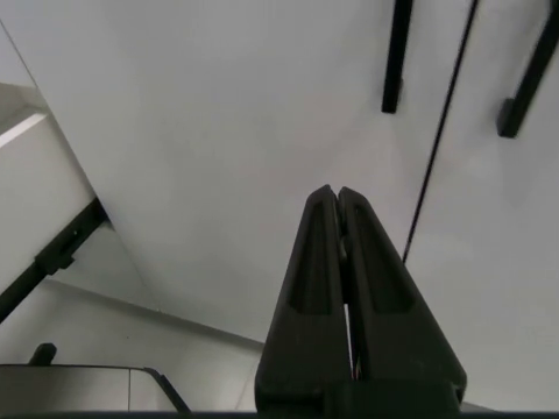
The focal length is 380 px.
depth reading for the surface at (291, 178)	358 millimetres
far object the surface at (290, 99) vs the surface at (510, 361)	The surface at (510, 361)
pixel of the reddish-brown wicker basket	Not in this picture
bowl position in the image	Bowl not visible
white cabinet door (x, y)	(290, 151)
